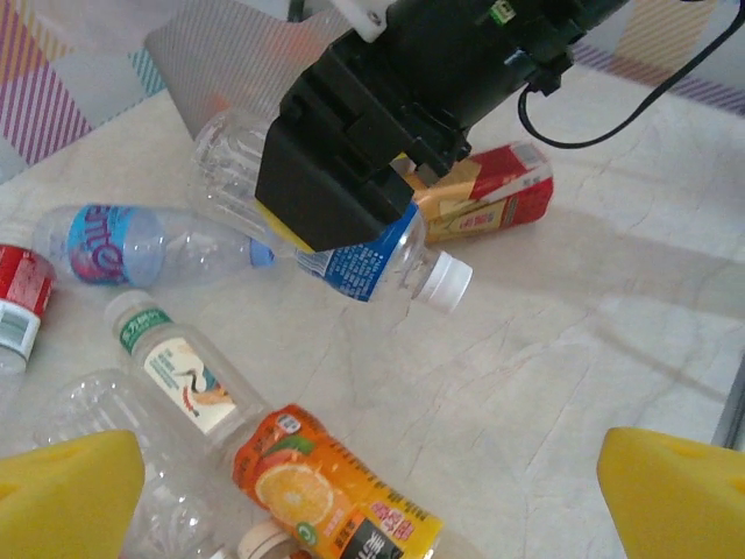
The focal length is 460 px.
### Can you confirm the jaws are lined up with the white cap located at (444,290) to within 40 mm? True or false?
false

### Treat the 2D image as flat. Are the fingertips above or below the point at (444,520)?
above

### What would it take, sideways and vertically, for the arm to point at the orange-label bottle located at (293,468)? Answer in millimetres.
43 mm to the left and 143 mm down

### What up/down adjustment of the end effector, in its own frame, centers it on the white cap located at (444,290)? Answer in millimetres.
38 mm down

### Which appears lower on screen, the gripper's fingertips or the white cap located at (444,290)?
the gripper's fingertips

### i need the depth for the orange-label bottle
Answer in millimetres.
267 mm

